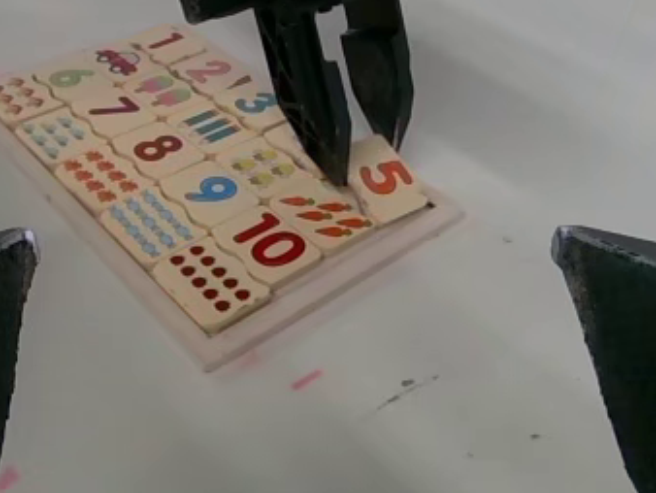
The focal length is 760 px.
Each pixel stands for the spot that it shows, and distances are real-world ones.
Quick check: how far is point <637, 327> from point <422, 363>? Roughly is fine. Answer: around 16 centimetres
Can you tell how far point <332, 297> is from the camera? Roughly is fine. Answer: around 27 centimetres
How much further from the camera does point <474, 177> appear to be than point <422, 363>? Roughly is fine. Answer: around 8 centimetres
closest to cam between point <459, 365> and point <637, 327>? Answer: point <637, 327>
